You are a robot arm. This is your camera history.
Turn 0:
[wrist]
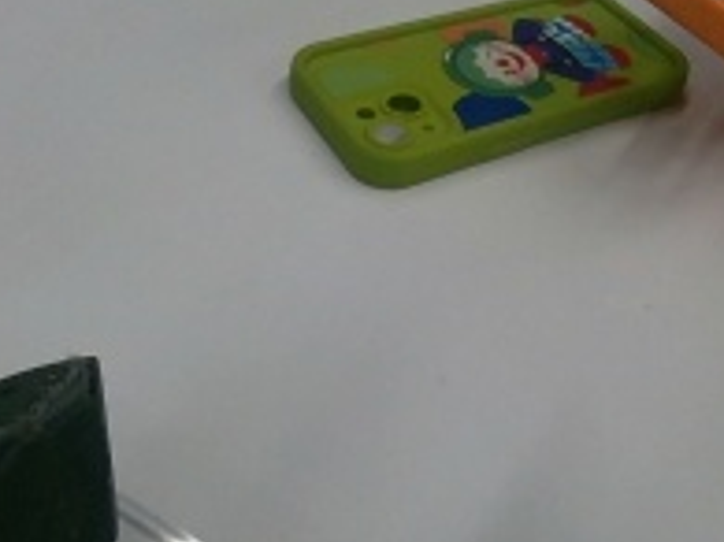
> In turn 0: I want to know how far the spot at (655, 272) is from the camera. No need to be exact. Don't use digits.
twenty-five centimetres
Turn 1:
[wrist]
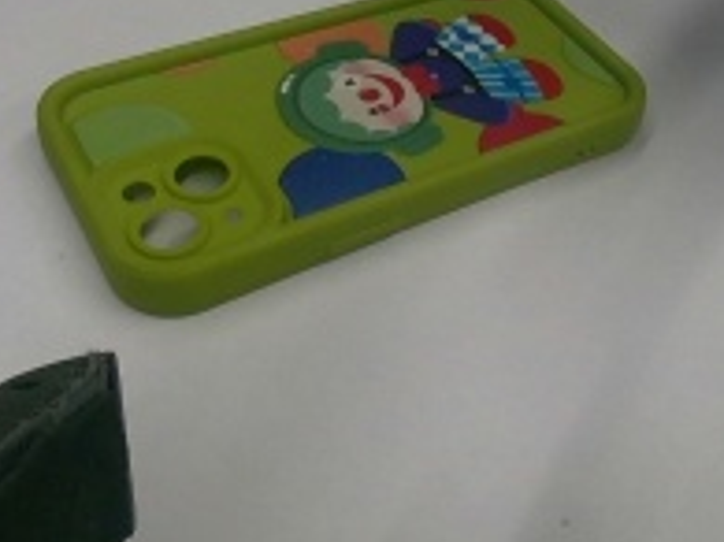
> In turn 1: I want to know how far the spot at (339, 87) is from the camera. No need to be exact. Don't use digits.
twenty-one centimetres
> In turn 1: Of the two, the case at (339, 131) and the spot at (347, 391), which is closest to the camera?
the spot at (347, 391)
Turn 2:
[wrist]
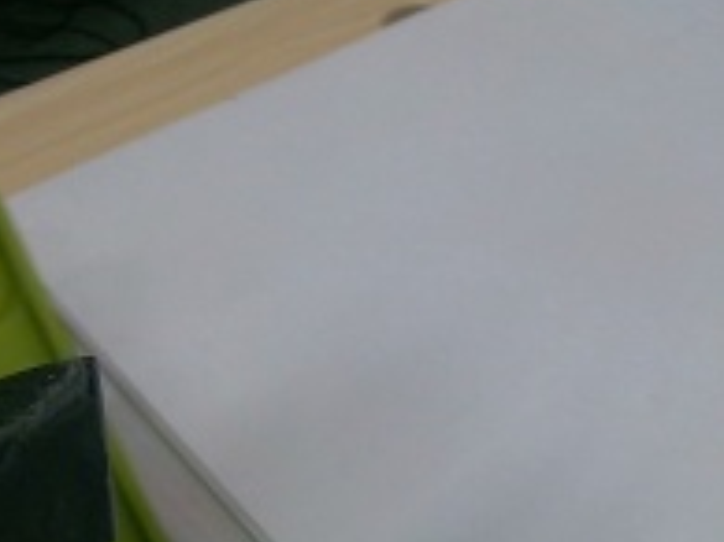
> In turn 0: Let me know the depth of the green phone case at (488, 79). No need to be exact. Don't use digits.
thirty centimetres
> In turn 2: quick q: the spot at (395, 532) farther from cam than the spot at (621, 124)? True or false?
false
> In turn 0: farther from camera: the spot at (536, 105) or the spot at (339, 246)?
the spot at (536, 105)
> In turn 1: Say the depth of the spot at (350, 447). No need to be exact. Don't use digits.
sixteen centimetres
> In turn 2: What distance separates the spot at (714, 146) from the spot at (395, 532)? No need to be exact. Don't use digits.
twenty-six centimetres
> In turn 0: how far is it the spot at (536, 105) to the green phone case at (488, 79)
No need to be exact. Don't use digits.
two centimetres
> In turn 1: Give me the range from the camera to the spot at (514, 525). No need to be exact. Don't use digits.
fifteen centimetres
